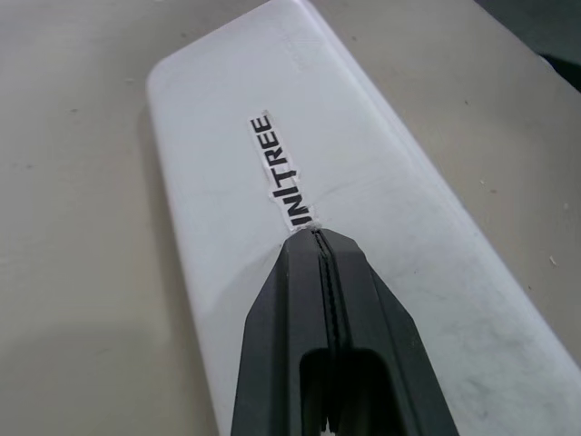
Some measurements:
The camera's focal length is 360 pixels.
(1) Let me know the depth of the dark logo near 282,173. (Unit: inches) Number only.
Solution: 4.5
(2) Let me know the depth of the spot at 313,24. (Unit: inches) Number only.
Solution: 5.5
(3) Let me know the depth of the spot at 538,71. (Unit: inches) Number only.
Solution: 6.9
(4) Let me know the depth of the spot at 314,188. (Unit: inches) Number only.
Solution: 4.3
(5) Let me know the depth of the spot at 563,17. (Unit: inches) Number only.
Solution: 7.7
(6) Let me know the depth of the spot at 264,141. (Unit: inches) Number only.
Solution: 4.9
